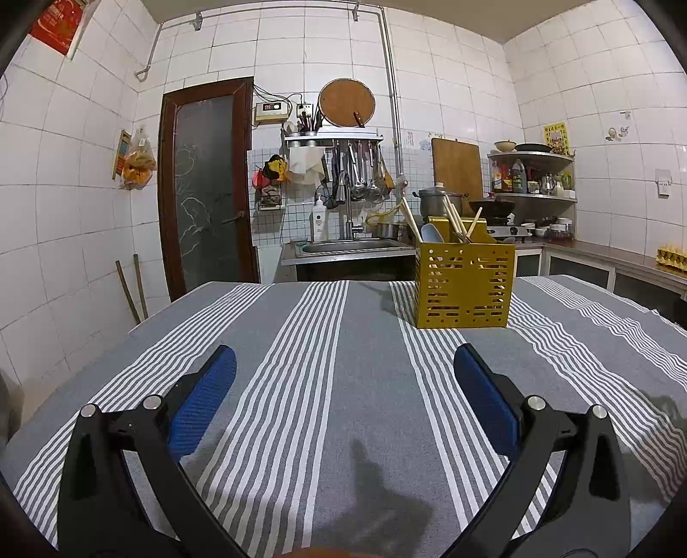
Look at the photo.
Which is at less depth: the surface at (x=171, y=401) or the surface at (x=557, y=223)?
the surface at (x=171, y=401)

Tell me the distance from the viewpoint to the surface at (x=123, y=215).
47.1 in

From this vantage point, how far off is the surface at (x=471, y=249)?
13.3 in

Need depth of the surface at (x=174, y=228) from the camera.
55.1 in

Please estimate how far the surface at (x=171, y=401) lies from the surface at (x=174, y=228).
66.9 in

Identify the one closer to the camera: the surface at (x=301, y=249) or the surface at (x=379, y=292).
the surface at (x=379, y=292)

